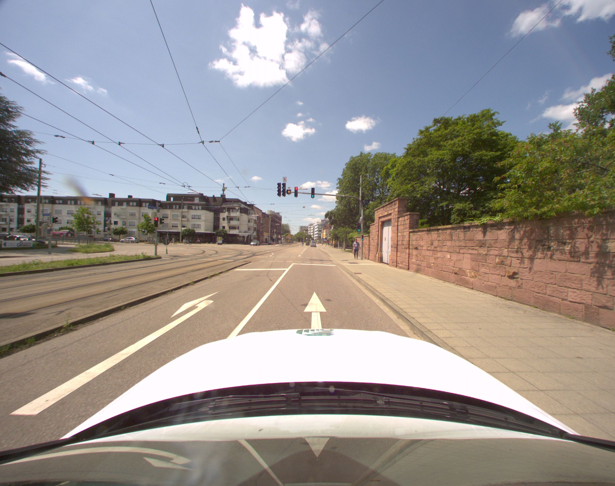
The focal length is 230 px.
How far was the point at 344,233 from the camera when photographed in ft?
149

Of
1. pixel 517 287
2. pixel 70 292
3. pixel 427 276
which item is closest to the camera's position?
pixel 517 287

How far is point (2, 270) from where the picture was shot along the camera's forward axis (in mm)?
8572

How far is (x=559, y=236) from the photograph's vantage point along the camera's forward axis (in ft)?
14.5

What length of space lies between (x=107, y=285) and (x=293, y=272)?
262 inches

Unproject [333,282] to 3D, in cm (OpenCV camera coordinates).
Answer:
(77, 148, 835)

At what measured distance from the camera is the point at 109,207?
6674cm

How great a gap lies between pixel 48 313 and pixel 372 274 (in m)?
9.28

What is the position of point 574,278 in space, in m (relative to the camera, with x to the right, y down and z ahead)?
(4.74, 0.66, 4.15)

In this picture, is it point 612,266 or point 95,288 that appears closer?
point 612,266

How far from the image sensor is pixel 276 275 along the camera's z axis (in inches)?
387

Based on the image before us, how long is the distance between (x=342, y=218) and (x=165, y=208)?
6298 cm

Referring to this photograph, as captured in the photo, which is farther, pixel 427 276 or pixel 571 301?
pixel 427 276

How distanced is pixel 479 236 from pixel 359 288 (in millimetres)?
3721

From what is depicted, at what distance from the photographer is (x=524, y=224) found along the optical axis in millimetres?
5157

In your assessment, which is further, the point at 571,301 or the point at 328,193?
the point at 328,193

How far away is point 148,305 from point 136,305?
276 mm

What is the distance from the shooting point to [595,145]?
4.19 meters

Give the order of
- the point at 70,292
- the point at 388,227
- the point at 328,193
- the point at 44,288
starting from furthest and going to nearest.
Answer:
1. the point at 328,193
2. the point at 388,227
3. the point at 44,288
4. the point at 70,292

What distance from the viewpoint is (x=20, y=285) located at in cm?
677

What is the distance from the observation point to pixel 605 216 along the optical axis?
3724mm

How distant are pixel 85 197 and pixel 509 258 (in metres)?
93.2

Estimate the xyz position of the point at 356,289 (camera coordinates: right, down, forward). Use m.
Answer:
(1.38, 1.48, 7.18)
